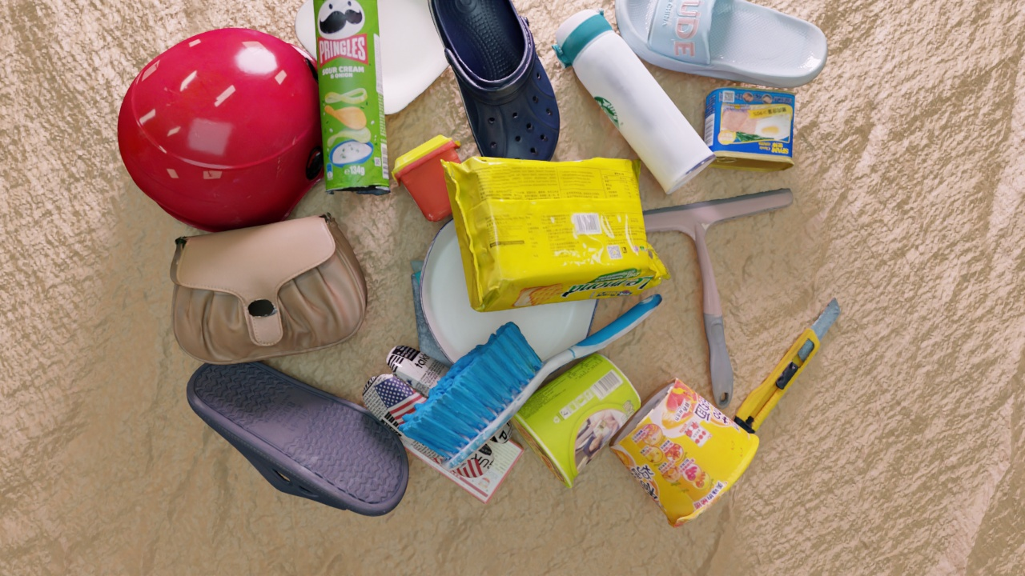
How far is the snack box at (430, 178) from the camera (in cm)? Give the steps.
Opposite edges: (436, 135), (436, 222)
Actual span across the view ≈ 9.5 cm
Span in the image = 222 − 135 = 87 px
Focal length ≈ 730 px
Distance = focal length × actual span ÷ span in the image = 730 × 9.5 ÷ 87 = 79.7 cm
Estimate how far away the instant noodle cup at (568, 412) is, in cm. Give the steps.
Opposite edges: (537, 454), (621, 371)
Actual span across the view ≈ 13.1 cm
Span in the image = √((621 − 537)² + (454 − 371)²) = 118 px
Distance = focal length × actual span ÷ span in the image = 730 × 13.1 ÷ 118 = 81.0 cm
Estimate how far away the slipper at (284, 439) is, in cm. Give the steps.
Opposite edges: (186, 389), (406, 487)
Actual span across the view ≈ 26.5 cm
Span in the image = √((406 − 186)² + (487 − 389)²) = 241 px
Distance = focal length × actual span ÷ span in the image = 730 × 26.5 ÷ 241 = 80.3 cm
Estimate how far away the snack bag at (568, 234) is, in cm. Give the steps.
Opposite edges: (462, 265), (665, 267)
Actual span across the view ≈ 21.4 cm
Span in the image = √((665 − 462)² + (267 − 265)²) = 203 px
Distance = focal length × actual span ÷ span in the image = 730 × 21.4 ÷ 203 = 77.0 cm
